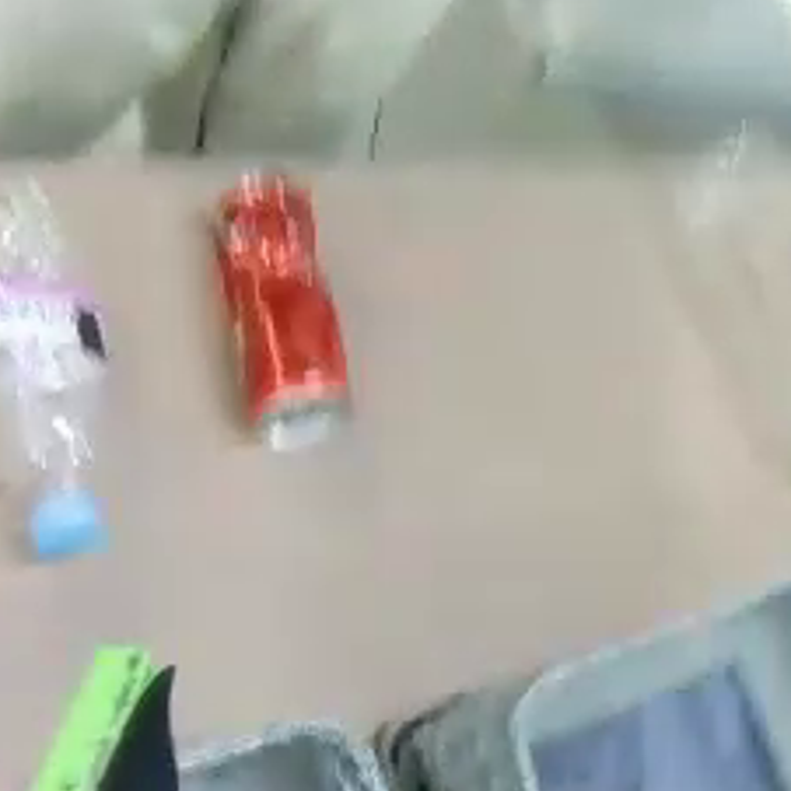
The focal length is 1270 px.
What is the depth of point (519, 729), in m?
0.508
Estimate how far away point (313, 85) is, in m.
0.919
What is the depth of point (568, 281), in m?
0.802
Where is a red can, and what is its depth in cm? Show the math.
Position in the image: (295, 376)
Opposite edges: (257, 172), (305, 441)
Size in the image = √((305 - 257)² + (441 - 172)²) = 273 px
Real size ≈ 14.0 cm
Distance = focal length · real size / size in the image = 1270 · 14.0 / 273 = 65.1 cm
